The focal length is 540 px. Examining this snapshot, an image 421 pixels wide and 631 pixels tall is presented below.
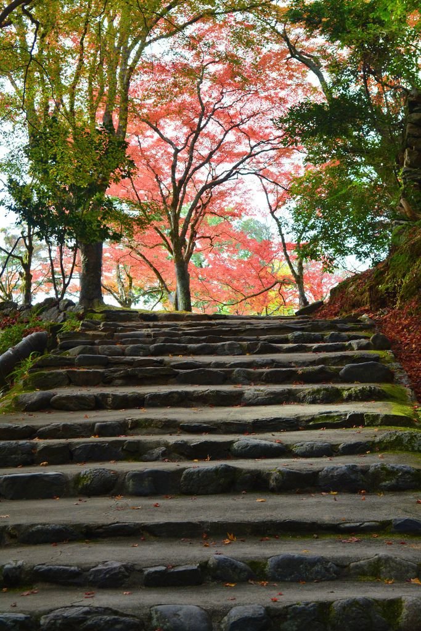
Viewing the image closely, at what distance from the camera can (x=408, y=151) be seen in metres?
8.46

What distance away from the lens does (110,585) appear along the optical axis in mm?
2742

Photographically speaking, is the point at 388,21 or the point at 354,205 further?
the point at 354,205

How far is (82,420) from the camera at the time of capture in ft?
16.1

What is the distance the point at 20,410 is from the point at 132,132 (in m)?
11.9

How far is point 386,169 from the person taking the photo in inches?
369

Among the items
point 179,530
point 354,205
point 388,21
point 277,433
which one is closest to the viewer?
point 179,530

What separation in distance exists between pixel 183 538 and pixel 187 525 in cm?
8

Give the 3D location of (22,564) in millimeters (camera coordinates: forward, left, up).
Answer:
(2859, 994, -1318)

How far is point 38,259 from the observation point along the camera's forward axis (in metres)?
21.5

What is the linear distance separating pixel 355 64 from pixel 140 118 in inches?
250

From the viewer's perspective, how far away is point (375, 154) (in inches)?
367

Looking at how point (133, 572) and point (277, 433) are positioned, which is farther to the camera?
point (277, 433)

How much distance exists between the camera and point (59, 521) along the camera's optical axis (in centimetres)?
328

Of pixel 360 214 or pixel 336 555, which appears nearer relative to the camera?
pixel 336 555

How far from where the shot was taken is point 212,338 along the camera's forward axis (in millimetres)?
7656

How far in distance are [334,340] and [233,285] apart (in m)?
11.1

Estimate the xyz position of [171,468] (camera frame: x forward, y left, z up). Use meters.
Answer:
(3.91, 0.28, -1.10)

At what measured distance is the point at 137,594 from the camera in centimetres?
268

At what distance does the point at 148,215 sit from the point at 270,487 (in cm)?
920

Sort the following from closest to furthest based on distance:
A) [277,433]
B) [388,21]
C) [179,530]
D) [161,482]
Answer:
[179,530] < [161,482] < [277,433] < [388,21]

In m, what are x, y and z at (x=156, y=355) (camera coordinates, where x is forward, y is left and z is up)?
(7.04, 0.70, -0.53)

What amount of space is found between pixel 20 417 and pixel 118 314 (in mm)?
4800
